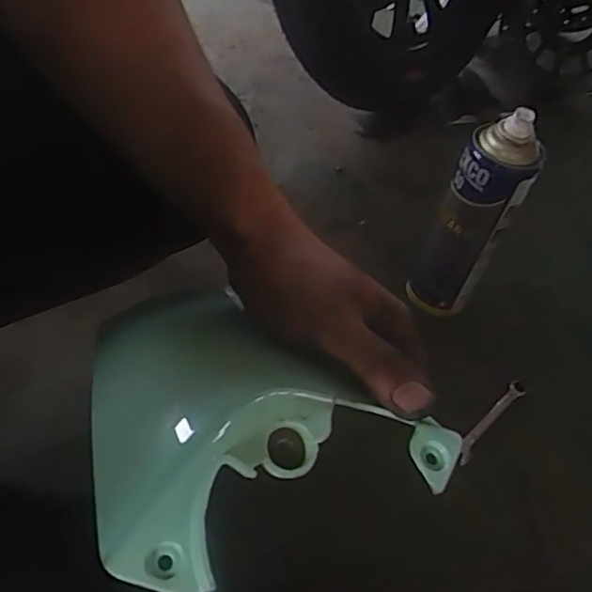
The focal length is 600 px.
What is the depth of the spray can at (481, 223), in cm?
56.7
